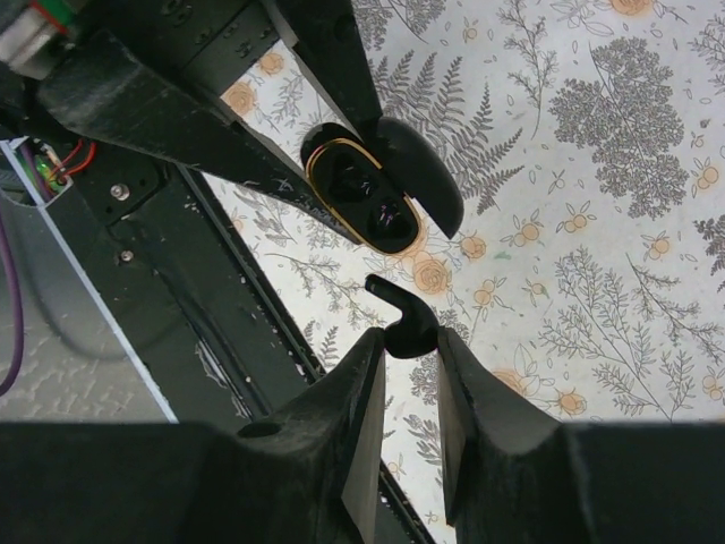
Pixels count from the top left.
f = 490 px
Prompt: depth from camera for the spot at pixel [142, 28]
Tell me briefly.
Response: 12.2 cm, roughly.

Prompt: Which is nearer to us in this shot, the spot at pixel [145, 139] or the spot at pixel [293, 353]? Answer in a sentence.
Response: The spot at pixel [145, 139] is in front.

Prompt: Which is closer: the spot at pixel [410, 253], the spot at pixel [95, 30]? Tell me briefly.
Response: The spot at pixel [95, 30], it seems.

Prompt: What is the distance between the camera and the spot at pixel [457, 127]? Tell me briefly.
Response: Somewhere near 36.9 cm.

Prompt: Need depth of the spot at pixel [590, 50] from the camera. Tell me briefly.
Response: 34.2 cm.

